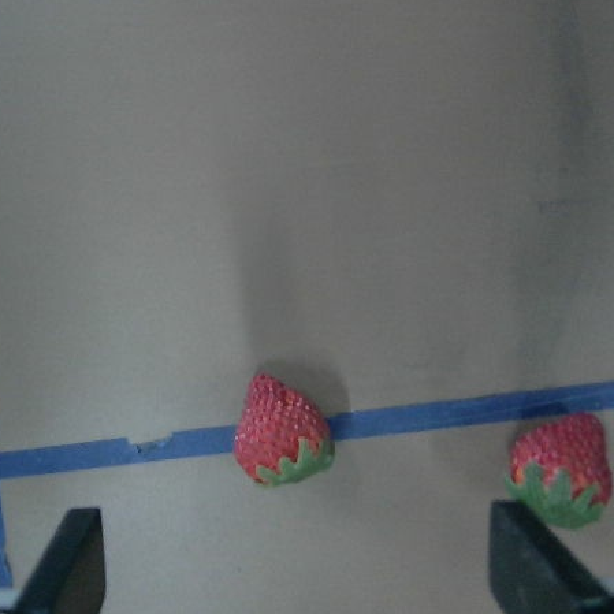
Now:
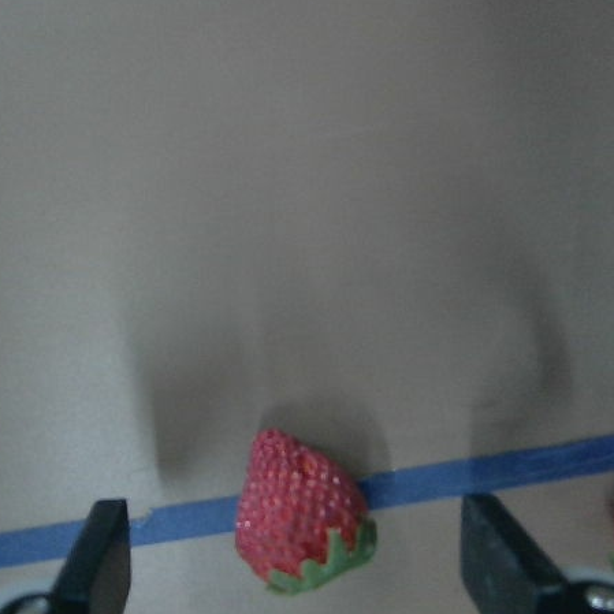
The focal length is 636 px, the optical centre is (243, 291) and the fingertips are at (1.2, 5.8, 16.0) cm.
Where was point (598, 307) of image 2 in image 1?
[503, 298]
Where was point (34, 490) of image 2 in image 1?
[87, 414]
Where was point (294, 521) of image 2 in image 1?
[276, 432]
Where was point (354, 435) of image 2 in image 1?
[324, 383]
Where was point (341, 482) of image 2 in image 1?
[310, 408]
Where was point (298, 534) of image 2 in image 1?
[278, 441]
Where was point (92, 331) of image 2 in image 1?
[137, 298]
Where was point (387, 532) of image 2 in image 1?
[345, 456]
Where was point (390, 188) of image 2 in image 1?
[356, 204]
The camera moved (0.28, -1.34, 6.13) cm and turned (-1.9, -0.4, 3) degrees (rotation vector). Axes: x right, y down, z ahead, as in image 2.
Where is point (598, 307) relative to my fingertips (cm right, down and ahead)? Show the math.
Match in image 1: (503, 298)
Lens distortion: small
Without the rotation = (503, 298) rotated by (1.9, 0.4, -3) degrees = (508, 263)
Disparity in x = 508 − 598 = -90 px
Pixels from centre = 508 − 243 = 265 px
Depth = (focal length × move right − pixels from centre × move ahead) / disparity = (636 × 0.28 − 265 × 6.13) / (-90) = (178.08 − 1624.45) / (-90) = -1446.37 / (-90) = 16.1 cm
Right of the camera = (x − centre x) × depth / focal length = (598 − 243) × 16.1 / 636 = 9.0 cm
Down from the camera = (y − centre y) × depth / focal length = (307 − 291) × 16.1 / 636 = 0.4 cm
Offset = (right, down, depth) − fingertips = (9.0, 0.4, 16.1) − (1.2, 5.8, 16.0) = (7.8, -5.4, 0.1) cm
Between the fingers? no
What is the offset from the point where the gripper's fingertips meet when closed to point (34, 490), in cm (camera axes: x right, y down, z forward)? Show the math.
Match in image 1: (87, 414)
Lens distortion: small
Without the rotation = (87, 414) rotated by (1.9, 0.4, -3) degrees = (99, 400)
Disparity in y = 400 − 490 = -90 px
Pixels from centre = 400 − 291 = 109 px
Depth = (focal length × move down − pixels from centre × move ahead) / disparity = (636 × (-1.34) − 109 × 6.13) / (-90) = (-852.24 − 668.17) / (-90) = -1520.41 / (-90) = 16.9 cm
Right of the camera = (x − centre x) × depth / focal length = (34 − 243) × 16.9 / 636 = -5.6 cm
Down from the camera = (y − centre y) × depth / focal length = (490 − 291) × 16.9 / 636 = 5.3 cm
Offset = (right, down, depth) − fingertips = (-5.6, 5.3, 16.9) − (1.2, 5.8, 16.0) = (-6.8, -0.5, 0.9) cm
Between the fingers? no
